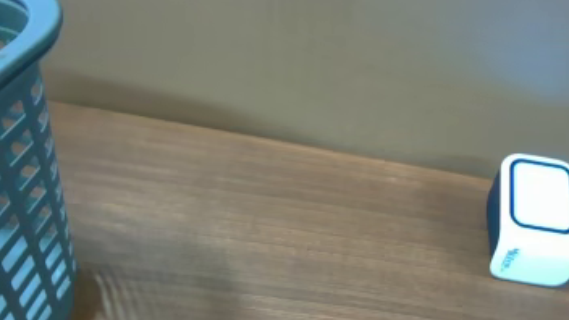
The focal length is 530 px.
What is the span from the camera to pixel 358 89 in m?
0.64

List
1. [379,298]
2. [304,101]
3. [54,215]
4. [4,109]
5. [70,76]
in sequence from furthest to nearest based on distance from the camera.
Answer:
[70,76], [304,101], [379,298], [54,215], [4,109]

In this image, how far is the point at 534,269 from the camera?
527mm

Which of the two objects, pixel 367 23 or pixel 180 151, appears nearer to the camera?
pixel 367 23

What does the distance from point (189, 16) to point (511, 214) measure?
0.42 metres

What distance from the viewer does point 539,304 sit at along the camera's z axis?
52.1 centimetres

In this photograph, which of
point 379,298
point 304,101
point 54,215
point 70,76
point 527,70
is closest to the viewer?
point 54,215

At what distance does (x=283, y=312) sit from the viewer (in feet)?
1.67

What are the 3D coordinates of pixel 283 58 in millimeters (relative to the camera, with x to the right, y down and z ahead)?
(1, -118, 639)

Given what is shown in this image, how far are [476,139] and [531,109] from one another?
2.94 inches

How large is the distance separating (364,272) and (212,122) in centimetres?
30.4

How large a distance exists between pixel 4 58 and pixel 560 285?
1.786ft

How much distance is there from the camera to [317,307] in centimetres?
51.5

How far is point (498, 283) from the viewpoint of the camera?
1.778 ft

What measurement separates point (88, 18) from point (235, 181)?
0.26 m

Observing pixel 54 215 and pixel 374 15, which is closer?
pixel 54 215

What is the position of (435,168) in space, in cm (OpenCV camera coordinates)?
(20.2, 1.2, 68.5)

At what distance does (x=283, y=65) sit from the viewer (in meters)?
0.65

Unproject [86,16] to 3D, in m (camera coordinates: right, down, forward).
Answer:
(-0.234, -0.169, 0.668)

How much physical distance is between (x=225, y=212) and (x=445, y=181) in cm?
28.1

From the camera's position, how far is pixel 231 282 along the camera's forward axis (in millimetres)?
537

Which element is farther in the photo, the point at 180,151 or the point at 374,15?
the point at 180,151

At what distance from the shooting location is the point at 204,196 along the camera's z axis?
2.057 feet
